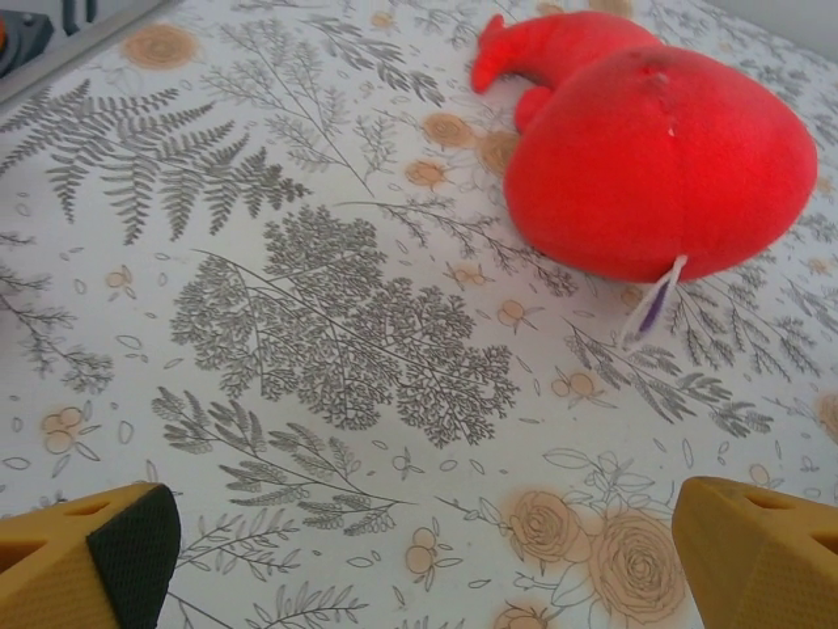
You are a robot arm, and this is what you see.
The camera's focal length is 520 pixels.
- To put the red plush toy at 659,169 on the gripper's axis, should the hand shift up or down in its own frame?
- The gripper should go up.
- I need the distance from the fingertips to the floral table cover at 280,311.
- approx 15.8 cm
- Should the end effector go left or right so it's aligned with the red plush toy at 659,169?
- It's right for the red plush toy at 659,169.
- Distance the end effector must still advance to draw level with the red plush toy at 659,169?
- 13.1 cm forward.
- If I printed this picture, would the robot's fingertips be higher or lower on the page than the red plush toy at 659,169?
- The robot's fingertips are lower in the picture.
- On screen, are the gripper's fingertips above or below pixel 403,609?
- The gripper's fingertips appear above pixel 403,609 in the photo.
